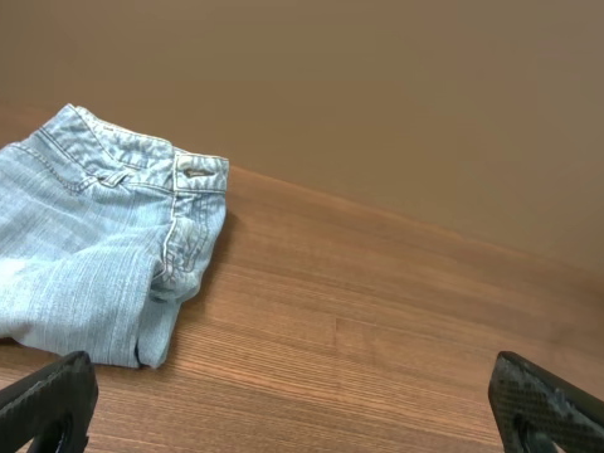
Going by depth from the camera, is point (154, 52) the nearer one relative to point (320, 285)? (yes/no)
no
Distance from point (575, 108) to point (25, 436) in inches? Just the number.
26.4
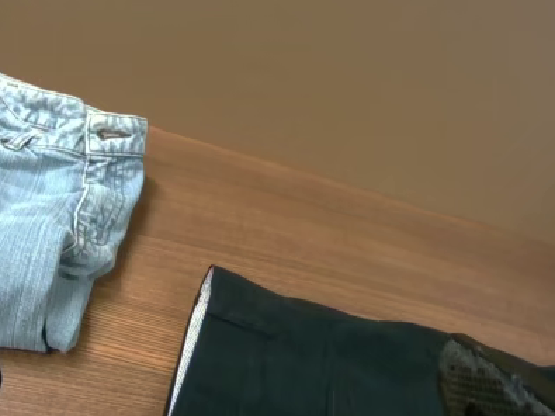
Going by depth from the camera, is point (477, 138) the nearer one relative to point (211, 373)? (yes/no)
no
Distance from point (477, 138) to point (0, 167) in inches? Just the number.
22.5
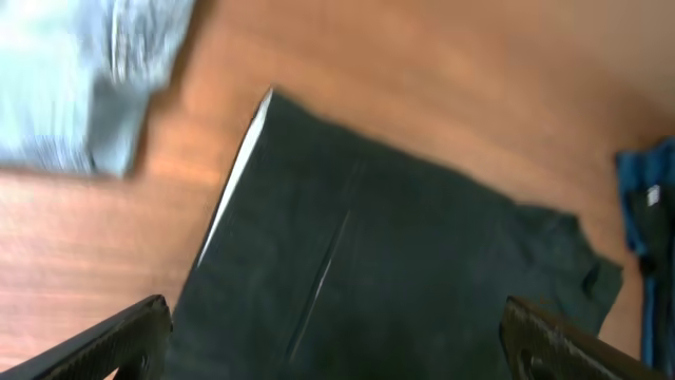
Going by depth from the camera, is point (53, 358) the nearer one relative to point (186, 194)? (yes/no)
yes
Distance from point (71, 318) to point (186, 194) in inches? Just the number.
4.2
